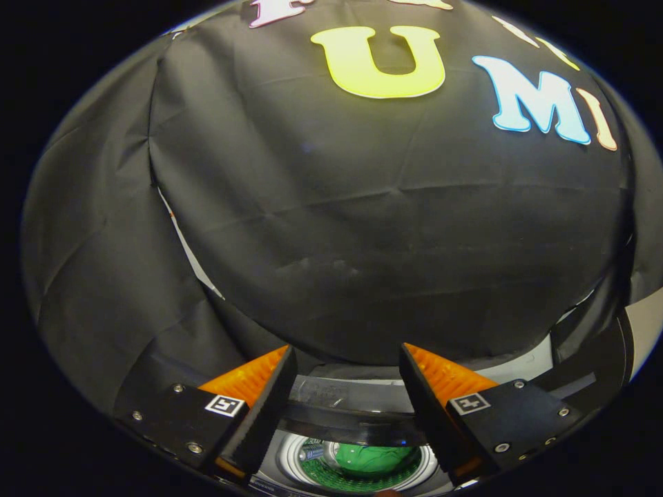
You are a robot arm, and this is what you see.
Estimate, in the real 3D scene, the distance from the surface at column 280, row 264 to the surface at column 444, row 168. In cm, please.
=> approximately 53 centimeters
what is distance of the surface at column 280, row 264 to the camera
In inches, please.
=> approximately 25 inches
